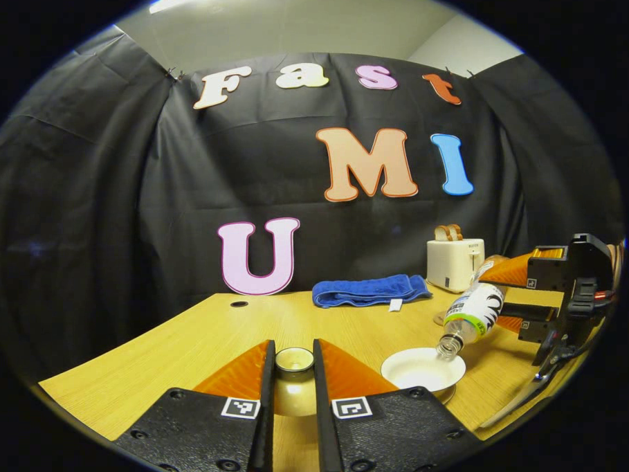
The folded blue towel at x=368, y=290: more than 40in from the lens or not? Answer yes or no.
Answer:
no
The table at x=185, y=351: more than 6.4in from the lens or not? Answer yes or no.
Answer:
yes
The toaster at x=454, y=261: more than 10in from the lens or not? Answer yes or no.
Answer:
yes
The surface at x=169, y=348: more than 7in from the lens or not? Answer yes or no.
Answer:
yes
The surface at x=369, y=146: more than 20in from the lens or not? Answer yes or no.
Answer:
yes
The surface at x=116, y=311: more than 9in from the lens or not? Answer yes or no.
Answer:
yes
